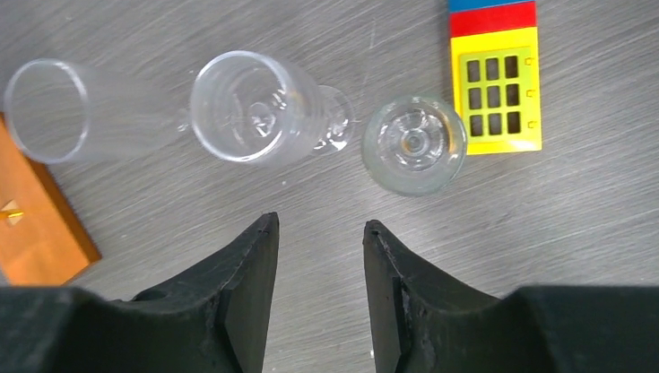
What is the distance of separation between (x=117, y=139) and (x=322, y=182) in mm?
203

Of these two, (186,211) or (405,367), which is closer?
(405,367)

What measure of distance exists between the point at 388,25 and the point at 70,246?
42.4 cm

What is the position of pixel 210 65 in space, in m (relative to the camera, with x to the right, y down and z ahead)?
(-0.063, -0.064, 0.204)

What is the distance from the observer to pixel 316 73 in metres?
0.373

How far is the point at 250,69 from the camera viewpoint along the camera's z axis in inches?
8.21

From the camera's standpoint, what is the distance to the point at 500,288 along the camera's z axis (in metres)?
0.356

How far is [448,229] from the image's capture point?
14.22 inches

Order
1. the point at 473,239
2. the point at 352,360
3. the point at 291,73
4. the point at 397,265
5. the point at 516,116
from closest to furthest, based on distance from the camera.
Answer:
the point at 397,265 → the point at 291,73 → the point at 516,116 → the point at 473,239 → the point at 352,360

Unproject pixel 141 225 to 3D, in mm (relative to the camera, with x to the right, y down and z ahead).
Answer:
(-215, 45, 439)

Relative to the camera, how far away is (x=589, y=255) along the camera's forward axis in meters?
0.336

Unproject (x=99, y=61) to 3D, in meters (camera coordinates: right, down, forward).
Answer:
(-0.258, -0.140, 0.428)

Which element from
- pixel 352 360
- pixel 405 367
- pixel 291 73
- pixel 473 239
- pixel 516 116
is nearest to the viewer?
pixel 405 367

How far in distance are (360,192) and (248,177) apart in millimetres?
118

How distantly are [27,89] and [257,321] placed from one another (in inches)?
7.59

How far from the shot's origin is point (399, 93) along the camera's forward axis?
35.7cm

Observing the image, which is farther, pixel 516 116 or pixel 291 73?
pixel 516 116

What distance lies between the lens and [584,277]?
33.9cm

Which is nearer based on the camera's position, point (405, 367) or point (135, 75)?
point (405, 367)

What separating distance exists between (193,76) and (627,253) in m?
0.439

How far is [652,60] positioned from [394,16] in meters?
0.212

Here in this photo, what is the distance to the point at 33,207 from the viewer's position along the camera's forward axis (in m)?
0.448

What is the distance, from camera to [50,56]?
442 millimetres
